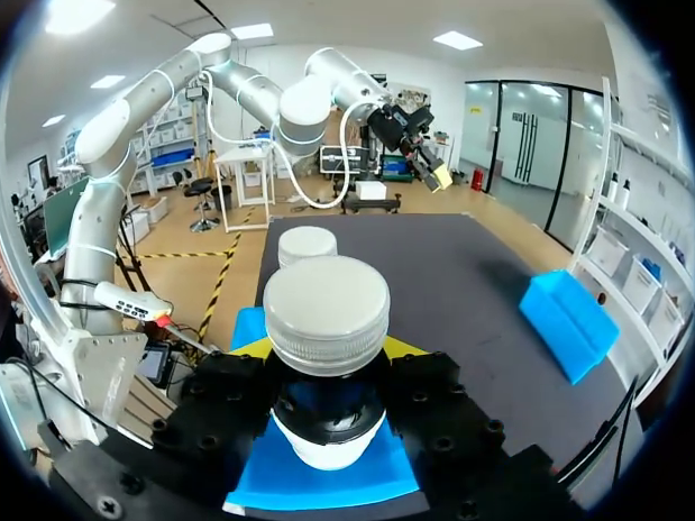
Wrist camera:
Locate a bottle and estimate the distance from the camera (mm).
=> x=327, y=314, 72 mm
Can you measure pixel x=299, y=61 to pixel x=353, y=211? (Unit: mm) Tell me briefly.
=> About 3006 mm.
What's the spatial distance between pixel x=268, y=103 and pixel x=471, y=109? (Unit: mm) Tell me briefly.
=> Just about 5024 mm.
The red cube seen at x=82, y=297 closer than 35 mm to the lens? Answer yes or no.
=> I can't spot any red cube.
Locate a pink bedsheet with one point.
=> I can't spot any pink bedsheet.
